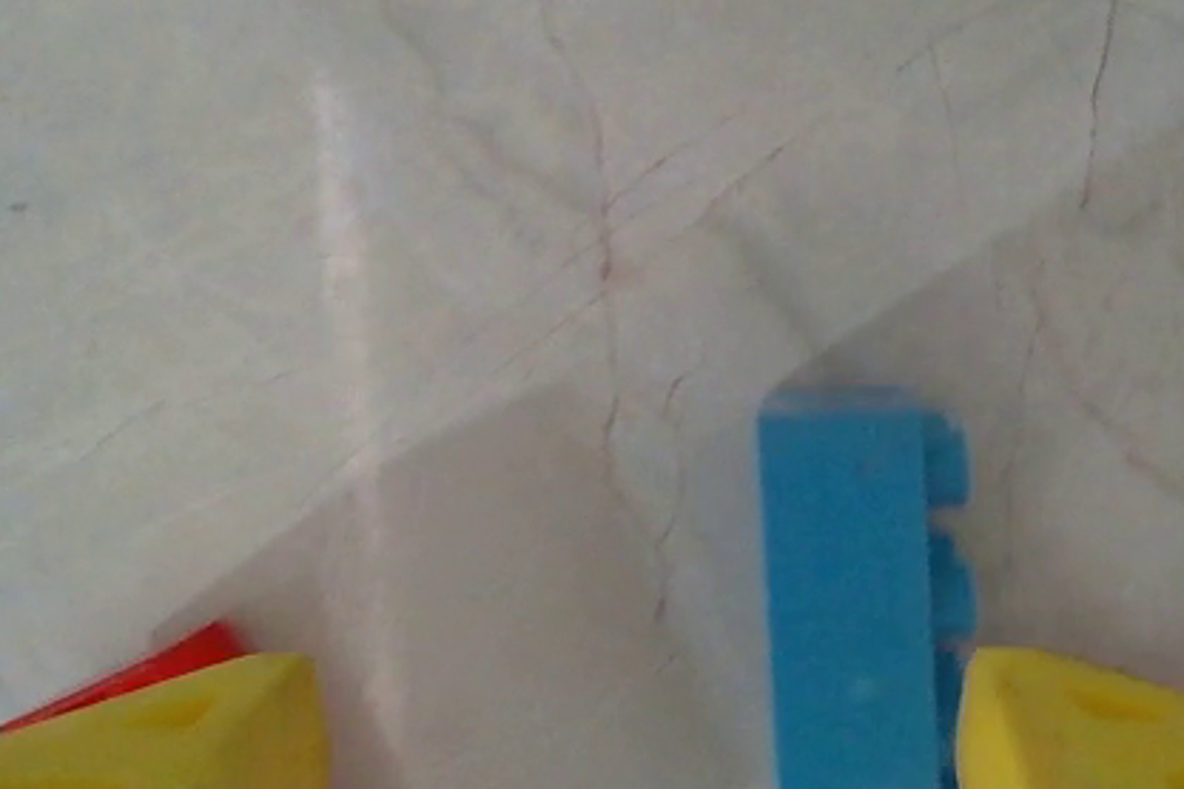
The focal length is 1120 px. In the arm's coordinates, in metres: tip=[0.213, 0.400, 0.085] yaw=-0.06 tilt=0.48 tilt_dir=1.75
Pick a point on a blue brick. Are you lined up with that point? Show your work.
Blue brick: at (863, 662)
Spot straight below the gripper: (696, 537)
Error right in the image ≈ 0.021 m
Error up in the image ≈ -0.007 m
Image right, in the arm's axes = (cos(yaw), sin(yaw)) = (cos(-0.06), sin(-0.06)) = (0.998, -0.060)
Image up, in the arm's axes = (-sin(yaw), cos(yaw)) = (0.060, 0.998)
Move = error right · image right + error up · image up = 0.021 · (0.998, -0.060) + (-0.007) · (0.060, 0.998) = (0.021, -0.008) m
Goal = tip + move = (0.213, 0.400) + (0.021, -0.008) = (0.234, 0.392) m
Length of the move = √(0.021² + (-0.008)²) = 0.022 m
Lined up (within 0.02 m)? 0.022 ≥ 0.02, so no
